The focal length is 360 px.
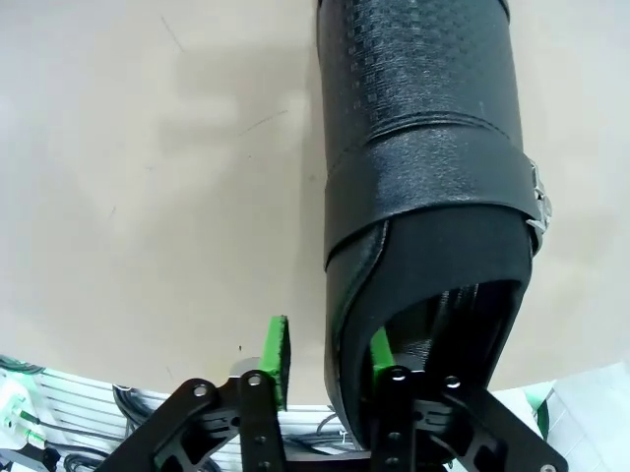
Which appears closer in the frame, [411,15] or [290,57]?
[411,15]

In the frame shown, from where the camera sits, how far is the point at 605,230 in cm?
19.0

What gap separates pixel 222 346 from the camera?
0.661ft

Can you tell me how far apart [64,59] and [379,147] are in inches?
6.31

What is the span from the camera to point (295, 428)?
448mm

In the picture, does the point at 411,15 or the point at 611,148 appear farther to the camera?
the point at 611,148

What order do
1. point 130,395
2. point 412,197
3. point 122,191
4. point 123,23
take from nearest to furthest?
point 412,197 → point 123,23 → point 122,191 → point 130,395

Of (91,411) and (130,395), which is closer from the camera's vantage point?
(130,395)

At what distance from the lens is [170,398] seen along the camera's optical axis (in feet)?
0.309

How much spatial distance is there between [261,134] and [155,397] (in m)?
0.404

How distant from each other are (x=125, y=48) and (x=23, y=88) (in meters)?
0.068

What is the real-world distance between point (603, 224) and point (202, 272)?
0.261 meters

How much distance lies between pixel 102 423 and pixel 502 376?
0.544 m

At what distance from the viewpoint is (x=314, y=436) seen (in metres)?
0.454

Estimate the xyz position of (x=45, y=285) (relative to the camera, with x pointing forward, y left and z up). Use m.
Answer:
(0.177, 0.169, -0.029)

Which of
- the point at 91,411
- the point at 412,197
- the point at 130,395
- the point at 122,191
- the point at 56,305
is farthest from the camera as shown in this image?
the point at 91,411

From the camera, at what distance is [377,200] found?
0.087 meters

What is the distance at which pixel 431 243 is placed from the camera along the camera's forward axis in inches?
3.19

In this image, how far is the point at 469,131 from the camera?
8.5 centimetres

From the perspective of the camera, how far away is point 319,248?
180mm

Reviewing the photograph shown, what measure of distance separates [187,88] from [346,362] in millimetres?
131

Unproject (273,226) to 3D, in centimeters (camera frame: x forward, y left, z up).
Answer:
(17.3, 2.0, 0.7)

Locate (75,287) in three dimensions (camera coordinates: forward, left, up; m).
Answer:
(0.179, 0.144, -0.029)
